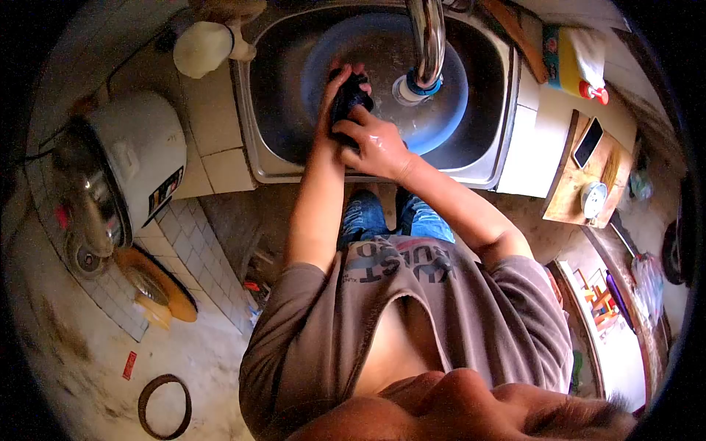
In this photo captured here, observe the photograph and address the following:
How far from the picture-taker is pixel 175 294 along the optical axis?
2.477ft

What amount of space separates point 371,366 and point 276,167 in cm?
39.3

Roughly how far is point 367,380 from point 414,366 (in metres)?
0.05

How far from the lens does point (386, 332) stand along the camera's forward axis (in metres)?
0.24

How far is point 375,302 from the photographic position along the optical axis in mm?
258

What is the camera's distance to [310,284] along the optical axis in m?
0.28

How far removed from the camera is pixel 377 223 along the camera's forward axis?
740mm

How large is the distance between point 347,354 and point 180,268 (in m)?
0.78

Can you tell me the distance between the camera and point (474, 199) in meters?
0.31

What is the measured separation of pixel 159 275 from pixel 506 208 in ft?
6.18

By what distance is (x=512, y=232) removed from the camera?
28.2 centimetres

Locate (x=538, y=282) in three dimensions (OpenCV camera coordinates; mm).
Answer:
(231, 63, 197)

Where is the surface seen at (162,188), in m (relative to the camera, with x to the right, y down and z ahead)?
(-0.356, -0.080, 0.323)

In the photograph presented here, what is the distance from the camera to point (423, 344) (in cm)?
22.1

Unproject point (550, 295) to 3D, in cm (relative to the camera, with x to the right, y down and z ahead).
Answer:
(23.5, 7.7, 17.6)

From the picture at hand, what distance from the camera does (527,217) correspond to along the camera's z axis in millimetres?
1200
